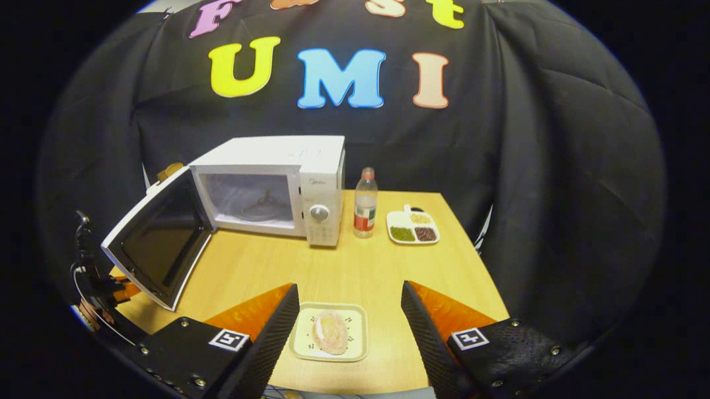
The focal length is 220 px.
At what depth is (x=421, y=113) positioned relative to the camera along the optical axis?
78.8cm

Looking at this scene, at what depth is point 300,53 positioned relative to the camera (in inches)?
25.32

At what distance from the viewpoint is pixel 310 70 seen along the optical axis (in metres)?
0.689

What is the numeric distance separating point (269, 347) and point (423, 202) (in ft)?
2.537

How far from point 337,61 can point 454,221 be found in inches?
32.37

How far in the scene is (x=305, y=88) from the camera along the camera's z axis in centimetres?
72.9

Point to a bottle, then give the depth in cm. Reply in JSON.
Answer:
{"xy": [364, 203], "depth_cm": 53.0}

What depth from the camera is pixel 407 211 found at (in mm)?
689

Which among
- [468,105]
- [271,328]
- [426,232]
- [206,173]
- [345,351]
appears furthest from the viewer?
[468,105]

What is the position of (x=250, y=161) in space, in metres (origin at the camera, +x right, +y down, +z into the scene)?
(-0.252, -0.106, 0.461)

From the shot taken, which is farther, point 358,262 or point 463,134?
point 463,134

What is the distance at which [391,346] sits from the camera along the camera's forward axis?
11.93 inches

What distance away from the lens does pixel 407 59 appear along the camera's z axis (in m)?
0.672

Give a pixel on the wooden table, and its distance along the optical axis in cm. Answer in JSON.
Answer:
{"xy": [362, 274], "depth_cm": 47.6}

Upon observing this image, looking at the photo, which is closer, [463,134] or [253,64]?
[253,64]

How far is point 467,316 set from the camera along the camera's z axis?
8.7cm

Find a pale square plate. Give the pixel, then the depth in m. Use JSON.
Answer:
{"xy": [302, 346], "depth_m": 0.296}

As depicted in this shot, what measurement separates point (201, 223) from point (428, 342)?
2.095 ft

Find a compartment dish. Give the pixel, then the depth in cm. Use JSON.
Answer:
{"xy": [413, 226], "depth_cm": 62.0}

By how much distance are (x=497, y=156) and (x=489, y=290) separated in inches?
26.75

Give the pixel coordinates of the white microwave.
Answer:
(276,181)

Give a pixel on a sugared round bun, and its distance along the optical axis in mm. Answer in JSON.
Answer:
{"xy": [330, 333], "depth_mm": 329}

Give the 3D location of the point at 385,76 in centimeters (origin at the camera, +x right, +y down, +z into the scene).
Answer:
(12.5, -56.4, 71.3)
